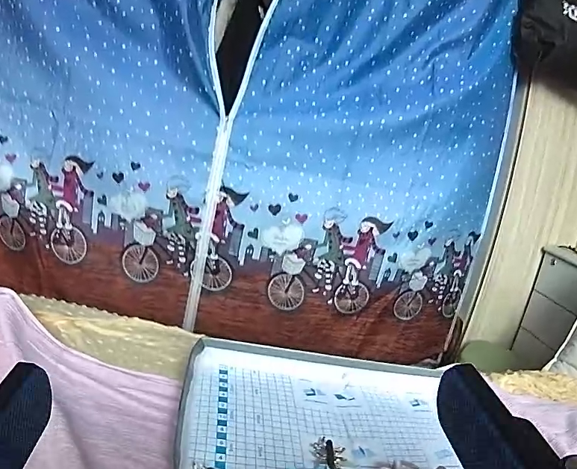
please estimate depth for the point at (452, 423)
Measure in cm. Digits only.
10
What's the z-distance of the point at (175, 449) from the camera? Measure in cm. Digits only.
35
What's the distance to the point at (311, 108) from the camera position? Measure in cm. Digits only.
106
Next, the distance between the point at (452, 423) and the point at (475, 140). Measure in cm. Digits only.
117
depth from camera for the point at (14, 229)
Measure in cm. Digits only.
102
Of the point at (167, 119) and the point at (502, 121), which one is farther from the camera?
point at (502, 121)
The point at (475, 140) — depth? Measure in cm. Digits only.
114
